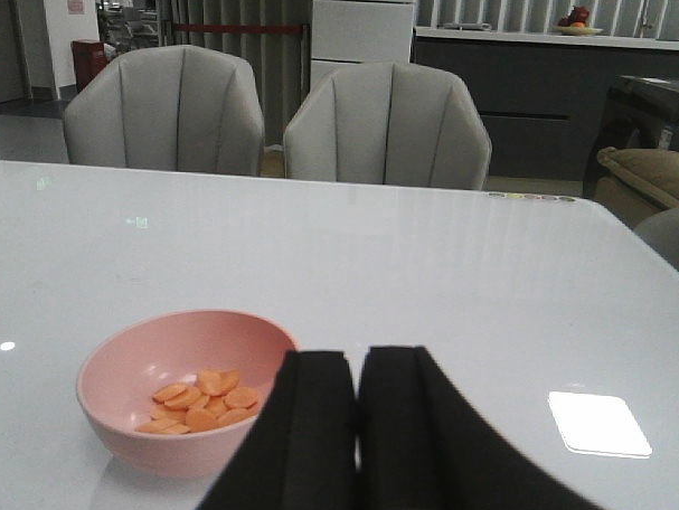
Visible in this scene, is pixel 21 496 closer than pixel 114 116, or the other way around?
pixel 21 496

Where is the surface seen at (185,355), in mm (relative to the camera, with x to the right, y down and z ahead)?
(-110, 71, 397)

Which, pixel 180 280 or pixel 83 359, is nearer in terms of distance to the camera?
pixel 83 359

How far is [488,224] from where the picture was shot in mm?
743

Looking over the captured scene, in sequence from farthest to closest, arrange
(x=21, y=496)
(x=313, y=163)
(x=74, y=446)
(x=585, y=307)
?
(x=313, y=163), (x=585, y=307), (x=74, y=446), (x=21, y=496)

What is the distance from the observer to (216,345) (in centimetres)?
40.5

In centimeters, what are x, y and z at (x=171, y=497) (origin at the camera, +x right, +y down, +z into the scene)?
(-9.5, 13.7, 31.9)

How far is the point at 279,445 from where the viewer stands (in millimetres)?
80

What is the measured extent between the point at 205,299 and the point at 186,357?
138 millimetres

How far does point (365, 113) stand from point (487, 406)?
941 millimetres

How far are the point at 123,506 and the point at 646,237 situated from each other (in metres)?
0.667

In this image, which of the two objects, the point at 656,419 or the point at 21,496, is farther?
the point at 656,419

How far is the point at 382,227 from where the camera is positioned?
71.8 centimetres

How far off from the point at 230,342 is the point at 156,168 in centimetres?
102.4

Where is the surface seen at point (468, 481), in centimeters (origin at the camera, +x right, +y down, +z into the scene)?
(1.6, 2.9, 7.0)

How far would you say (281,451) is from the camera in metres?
0.079

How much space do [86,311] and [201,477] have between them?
23.9 cm

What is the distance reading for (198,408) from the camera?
36.9 centimetres

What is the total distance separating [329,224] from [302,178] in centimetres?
49.5

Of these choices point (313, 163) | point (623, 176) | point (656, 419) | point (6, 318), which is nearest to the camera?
point (656, 419)

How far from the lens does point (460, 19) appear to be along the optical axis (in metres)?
2.966

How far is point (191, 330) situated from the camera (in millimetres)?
398

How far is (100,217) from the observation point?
0.717m
